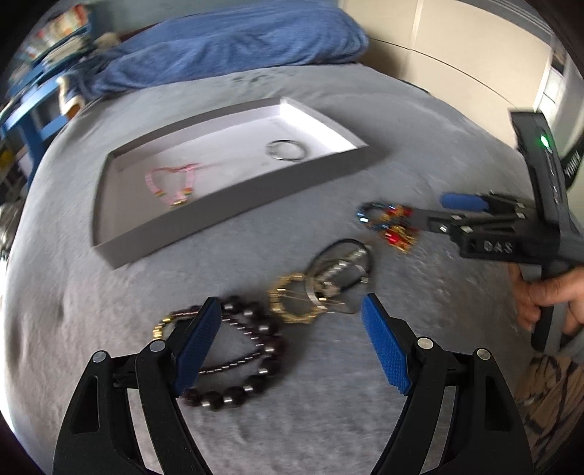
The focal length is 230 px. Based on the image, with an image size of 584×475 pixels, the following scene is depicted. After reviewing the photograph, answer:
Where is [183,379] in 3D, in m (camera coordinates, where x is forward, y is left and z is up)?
(0.063, 0.039, -0.050)

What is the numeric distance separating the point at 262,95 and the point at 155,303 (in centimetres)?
47.0

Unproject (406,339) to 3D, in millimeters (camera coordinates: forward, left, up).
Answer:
(74, -45, -39)

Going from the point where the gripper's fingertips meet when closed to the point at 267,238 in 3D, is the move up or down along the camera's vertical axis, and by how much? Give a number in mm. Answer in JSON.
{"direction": "up", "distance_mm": 38}

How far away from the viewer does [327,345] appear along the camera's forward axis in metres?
0.139

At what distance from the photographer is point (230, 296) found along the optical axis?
15.2cm

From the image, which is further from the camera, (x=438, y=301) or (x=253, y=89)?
(x=253, y=89)

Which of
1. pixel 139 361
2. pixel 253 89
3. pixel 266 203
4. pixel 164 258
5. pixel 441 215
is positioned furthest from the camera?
pixel 253 89

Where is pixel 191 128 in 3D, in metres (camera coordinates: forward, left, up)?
(0.275, 0.148, 0.166)

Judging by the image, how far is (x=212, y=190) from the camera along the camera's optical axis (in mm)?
223

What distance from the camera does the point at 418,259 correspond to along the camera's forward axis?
0.183m

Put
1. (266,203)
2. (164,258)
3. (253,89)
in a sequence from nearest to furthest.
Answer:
(164,258) < (266,203) < (253,89)

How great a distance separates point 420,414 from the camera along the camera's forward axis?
0.039 m

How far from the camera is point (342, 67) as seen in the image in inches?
29.49

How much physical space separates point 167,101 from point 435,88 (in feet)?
4.759

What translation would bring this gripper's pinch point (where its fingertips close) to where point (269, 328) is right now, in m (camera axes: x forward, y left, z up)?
(0.008, 0.015, -0.022)

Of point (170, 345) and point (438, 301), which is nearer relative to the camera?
point (170, 345)

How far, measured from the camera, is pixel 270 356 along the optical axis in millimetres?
130

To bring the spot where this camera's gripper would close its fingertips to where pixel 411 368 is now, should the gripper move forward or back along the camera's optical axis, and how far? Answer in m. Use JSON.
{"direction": "back", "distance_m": 0.068}

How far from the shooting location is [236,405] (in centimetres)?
10.8

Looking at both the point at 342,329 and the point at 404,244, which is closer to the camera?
the point at 342,329

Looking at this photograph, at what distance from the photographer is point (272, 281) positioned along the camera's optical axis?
0.550 feet

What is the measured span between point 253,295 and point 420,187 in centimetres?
24.0

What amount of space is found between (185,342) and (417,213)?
193 mm

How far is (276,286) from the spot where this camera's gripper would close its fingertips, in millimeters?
33

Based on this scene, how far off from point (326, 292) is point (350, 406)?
0.272 feet

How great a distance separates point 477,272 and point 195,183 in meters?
0.320
